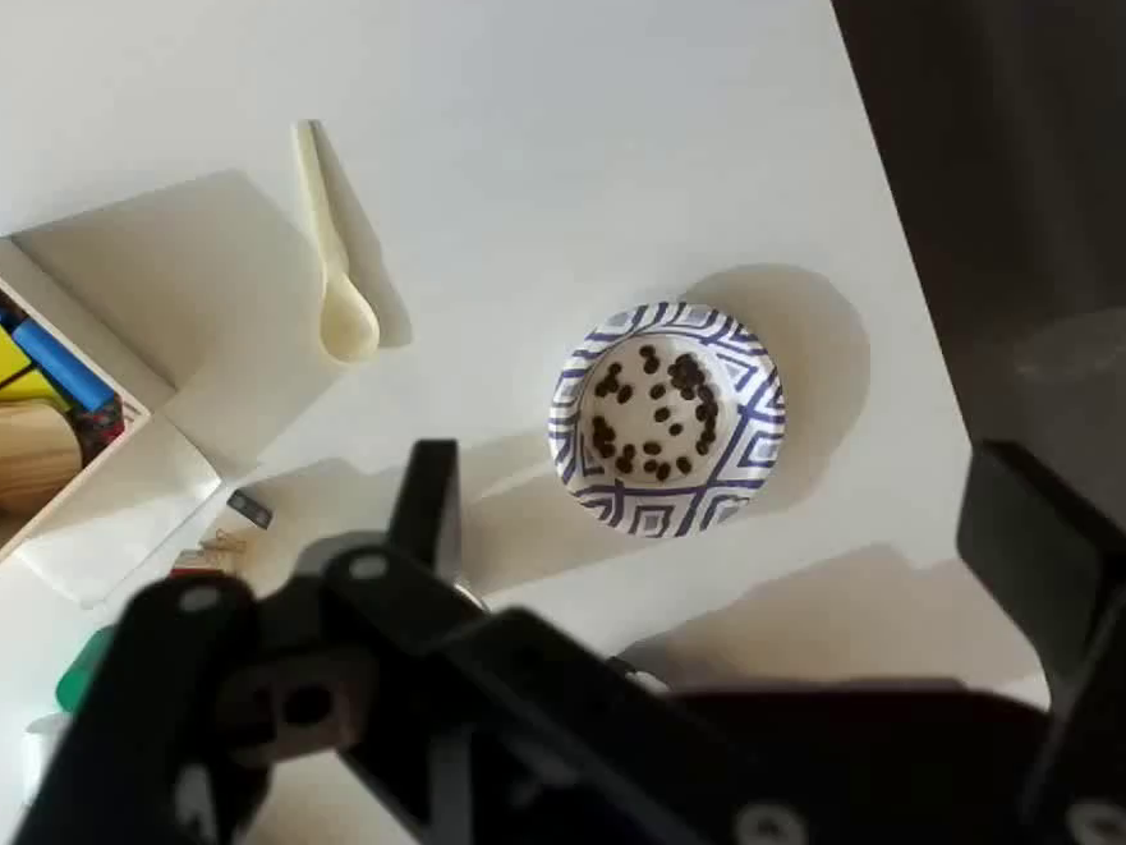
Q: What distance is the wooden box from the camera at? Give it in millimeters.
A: 523 millimeters
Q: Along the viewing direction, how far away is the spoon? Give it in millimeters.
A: 564 millimeters
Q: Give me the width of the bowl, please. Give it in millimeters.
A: 151 millimeters
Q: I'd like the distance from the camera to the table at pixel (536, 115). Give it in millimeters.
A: 572 millimeters
